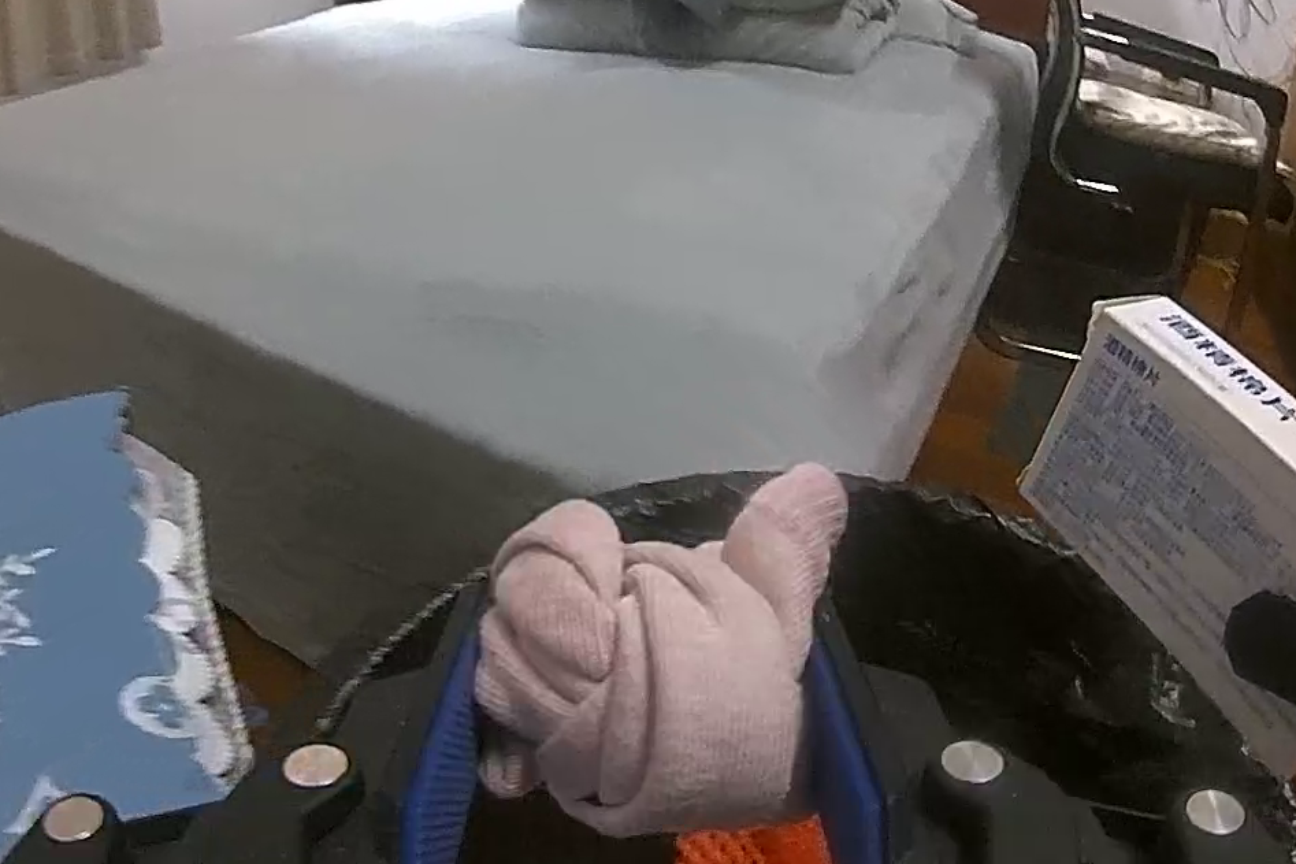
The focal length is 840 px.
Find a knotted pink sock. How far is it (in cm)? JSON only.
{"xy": [637, 682], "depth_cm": 9.6}
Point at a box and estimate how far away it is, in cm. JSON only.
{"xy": [1184, 471], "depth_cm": 14.7}
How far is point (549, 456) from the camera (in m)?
0.484
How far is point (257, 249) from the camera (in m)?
0.671
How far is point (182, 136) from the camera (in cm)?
97.6
